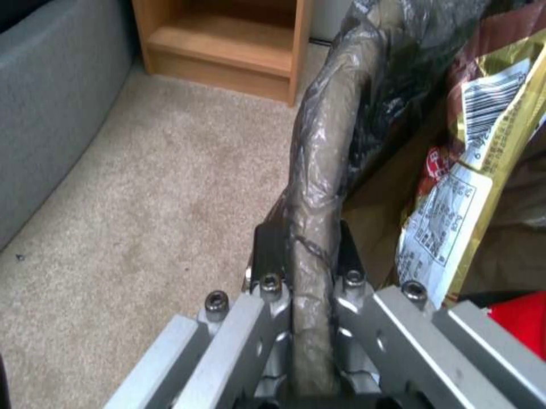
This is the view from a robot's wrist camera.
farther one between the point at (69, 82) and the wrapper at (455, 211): the point at (69, 82)
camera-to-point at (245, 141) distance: 618 millimeters
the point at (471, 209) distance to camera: 129 millimeters
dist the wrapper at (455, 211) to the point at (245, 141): 518 millimeters
